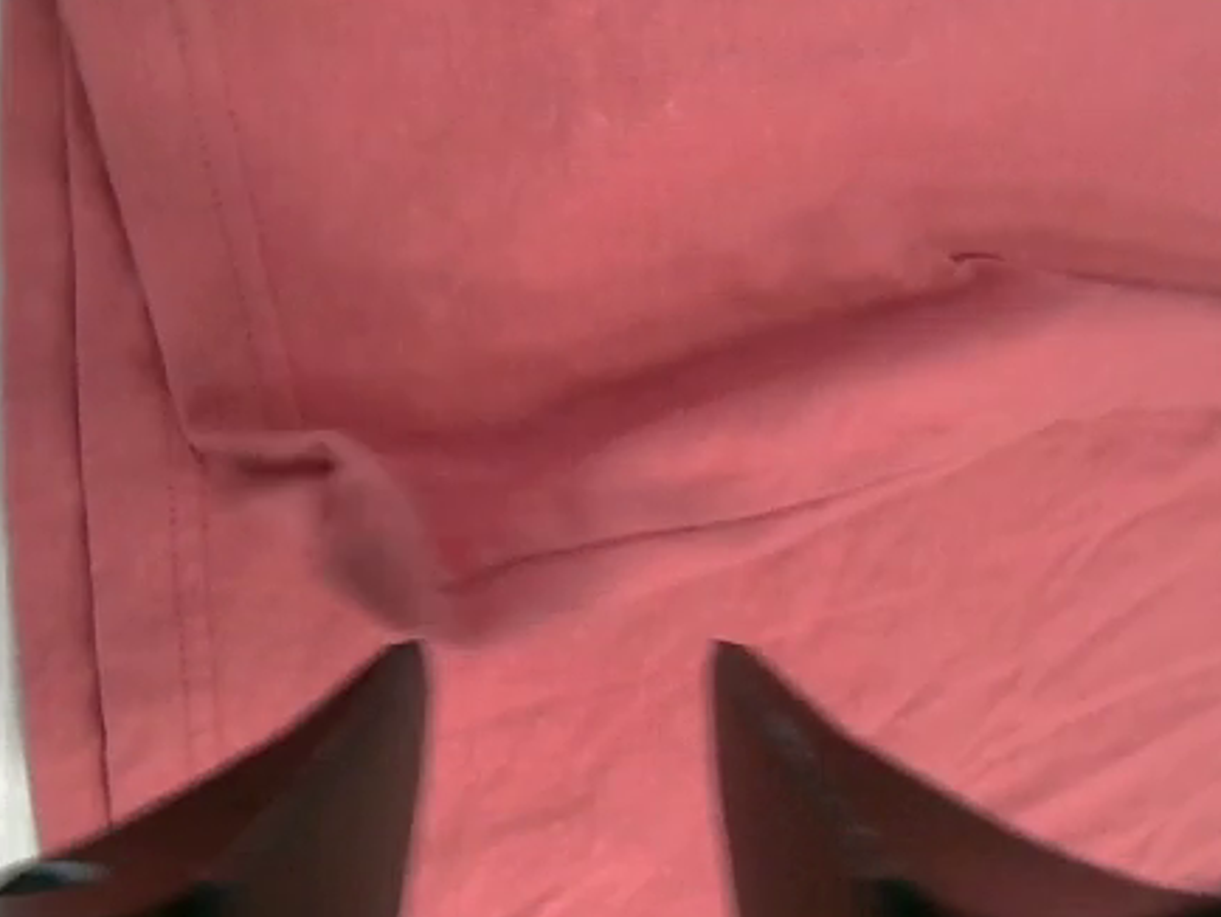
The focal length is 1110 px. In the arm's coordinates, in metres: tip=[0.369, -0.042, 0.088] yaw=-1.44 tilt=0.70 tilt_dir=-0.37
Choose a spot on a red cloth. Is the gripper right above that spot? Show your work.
Red cloth: at (561, 288)
Spot straight below the gripper: (431, 532)
Offset right in the image: about 0.028 m
Offset up in the image: about 0.045 m
Image right, in the arm's axes = (cos(yaw), sin(yaw)) = (cos(-1.44), sin(-1.44)) = (0.130, -0.991)
Image up, in the arm's axes = (-sin(yaw), cos(yaw)) = (0.991, 0.130)
Move = offset right * image right + offset up * image up = 0.028 * (0.130, -0.991) + 0.045 * (0.991, 0.130) = (0.048, -0.022) m
Target = tip + move = (0.369, -0.042) + (0.048, -0.022) = (0.417, -0.064) m
Distance to move = sqrt(0.048^2 + (-0.022)^2) = 0.053 m
Lined up (within 0.02 m)? 0.053 >= 0.02, so no
